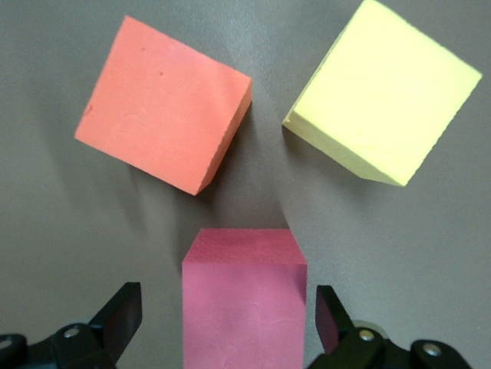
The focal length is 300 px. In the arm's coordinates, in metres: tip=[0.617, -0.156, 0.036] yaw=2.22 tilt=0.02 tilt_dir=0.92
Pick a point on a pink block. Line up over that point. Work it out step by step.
Pink block: at (244, 276)
Going straight down, the gripper lands at: (229, 300)
Error right in the picture ≈ 0.009 m
Error up in the picture ≈ 0.022 m
Picture right, in the arm's axes = (cos(yaw), sin(yaw)) = (cos(2.22), sin(2.22)) = (-0.605, 0.797)
Picture up, in the arm's axes = (-sin(yaw), cos(yaw)) = (-0.797, -0.605)
Move = error right × picture right + error up × picture up = 0.009 × (-0.605, 0.797) + 0.022 × (-0.797, -0.605) = (-0.023, -0.006) m
Goal = tip + move = (0.617, -0.156) + (-0.023, -0.006) = (0.594, -0.162) m
Distance to move = √((-0.023)² + (-0.006)²) = 0.024 m
Lined up to begin with (within 0.02 m)? 0.024 ≥ 0.02, so no
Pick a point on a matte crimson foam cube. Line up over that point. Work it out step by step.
Matte crimson foam cube: at (166, 111)
Going straight down, the gripper lands at: (229, 300)
Error right in the picture ≈ -0.024 m
Error up in the picture ≈ 0.100 m
Picture right, in the arm's axes = (cos(yaw), sin(yaw)) = (cos(2.22), sin(2.22)) = (-0.605, 0.797)
Picture up, in the arm's axes = (-sin(yaw), cos(yaw)) = (-0.797, -0.605)
Move = error right × picture right + error up × picture up = -0.024 × (-0.605, 0.797) + 0.100 × (-0.797, -0.605) = (-0.065, -0.080) m
Goal = tip + move = (0.617, -0.156) + (-0.065, -0.080) = (0.552, -0.236) m
Distance to move = √((-0.065)² + (-0.080)²) = 0.103 m
Lined up to begin with (within 0.02 m)? 0.103 ≥ 0.02, so no
